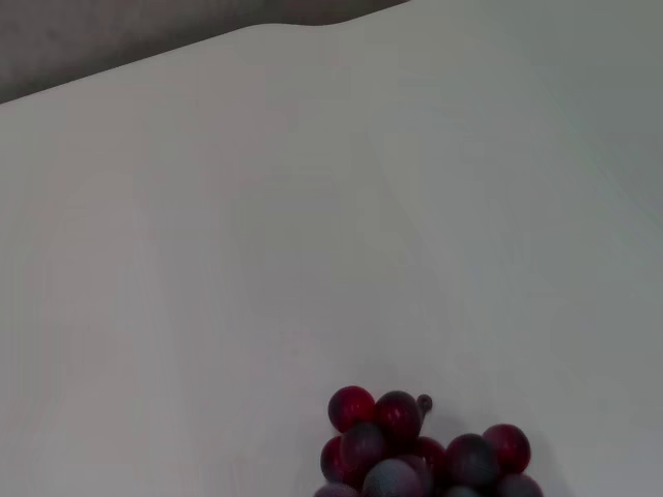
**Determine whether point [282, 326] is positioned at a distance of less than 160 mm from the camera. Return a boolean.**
false

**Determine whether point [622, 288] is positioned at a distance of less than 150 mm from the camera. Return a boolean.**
false

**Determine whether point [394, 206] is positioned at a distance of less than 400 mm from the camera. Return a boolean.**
true

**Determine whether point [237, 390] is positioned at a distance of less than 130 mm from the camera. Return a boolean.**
false

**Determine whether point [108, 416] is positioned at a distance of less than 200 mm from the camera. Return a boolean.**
false

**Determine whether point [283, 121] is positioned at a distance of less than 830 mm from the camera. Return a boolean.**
true

